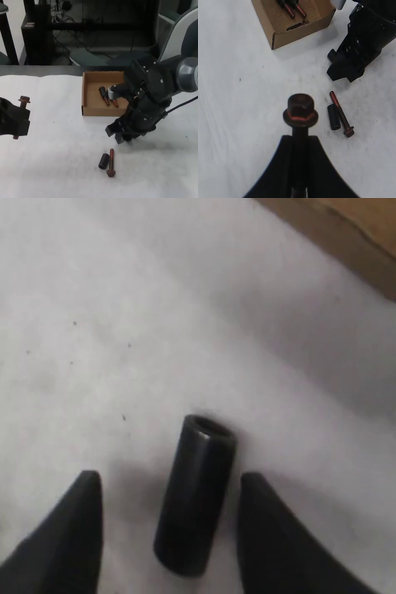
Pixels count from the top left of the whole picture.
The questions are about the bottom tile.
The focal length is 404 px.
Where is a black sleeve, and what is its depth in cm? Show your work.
Position in the image: (198, 487)
Edges: (175, 573), (214, 421)
Span in pixels = √((214 - 175)² + (573 - 421)²) = 157 px
Real span ≈ 4.4 cm
Depth = focal length · real span / span in pixels = 404 · 4.4 / 157 = 11.3 cm
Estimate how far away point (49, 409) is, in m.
0.132
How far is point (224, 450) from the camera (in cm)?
11.1
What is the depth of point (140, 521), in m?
0.132
